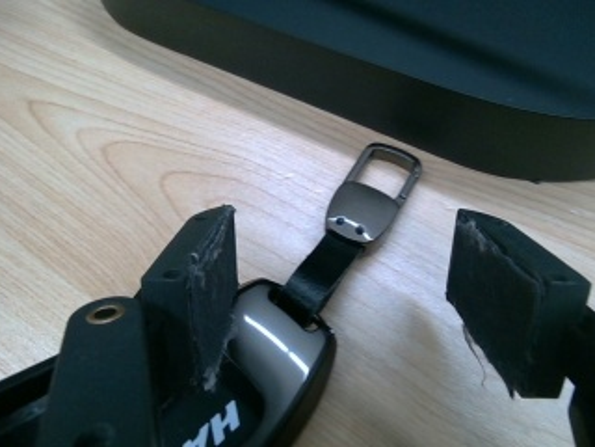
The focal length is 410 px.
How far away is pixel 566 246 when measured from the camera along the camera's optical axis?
12.4 cm

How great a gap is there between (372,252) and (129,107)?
11.5 centimetres

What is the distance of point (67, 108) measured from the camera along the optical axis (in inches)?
6.60

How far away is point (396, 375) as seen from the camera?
109 mm

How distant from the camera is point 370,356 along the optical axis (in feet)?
0.37

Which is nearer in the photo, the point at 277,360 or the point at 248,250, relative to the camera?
the point at 277,360

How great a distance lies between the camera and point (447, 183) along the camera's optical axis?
0.455ft

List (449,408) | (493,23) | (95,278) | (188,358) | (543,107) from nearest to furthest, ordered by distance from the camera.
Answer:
(188,358), (449,408), (95,278), (543,107), (493,23)

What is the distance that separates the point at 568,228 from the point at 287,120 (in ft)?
0.34

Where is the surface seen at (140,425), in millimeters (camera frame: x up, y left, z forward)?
(-23, 18, 46)

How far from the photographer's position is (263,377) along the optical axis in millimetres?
84

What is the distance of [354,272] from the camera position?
0.407 feet

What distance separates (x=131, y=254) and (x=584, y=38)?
0.662ft

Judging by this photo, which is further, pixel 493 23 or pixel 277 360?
pixel 493 23

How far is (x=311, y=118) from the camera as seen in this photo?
156 mm

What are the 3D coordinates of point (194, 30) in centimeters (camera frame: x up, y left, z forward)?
(7.6, 4.1, 16.1)

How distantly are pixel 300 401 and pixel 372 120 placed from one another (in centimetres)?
10.1

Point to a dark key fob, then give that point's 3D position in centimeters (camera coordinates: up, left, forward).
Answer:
(264,358), at (-2.9, 0.7, 8.6)
